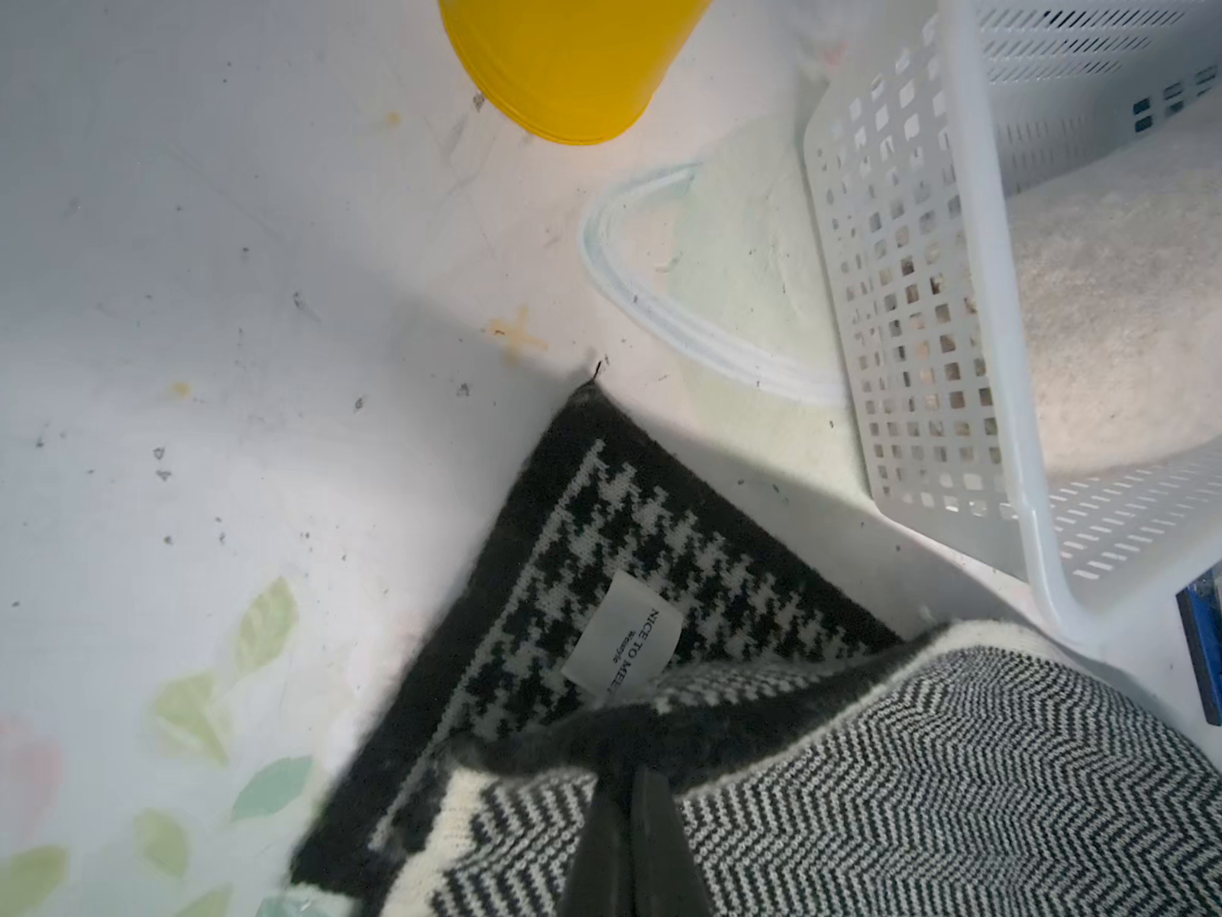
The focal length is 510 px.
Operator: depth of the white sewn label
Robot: 22.8 cm
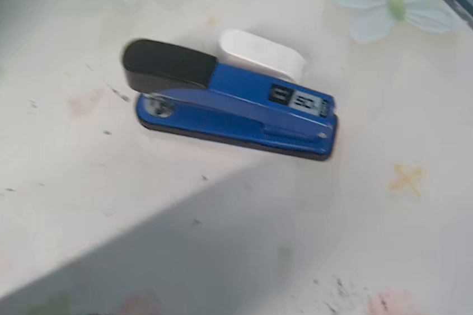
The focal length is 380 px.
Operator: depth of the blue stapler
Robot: 25.1 cm
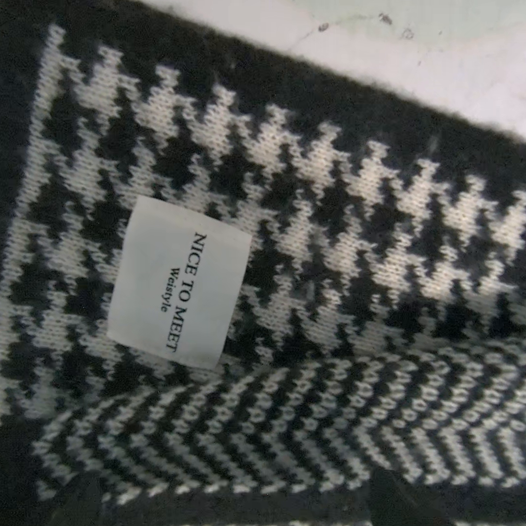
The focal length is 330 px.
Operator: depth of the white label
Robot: 11.5 cm
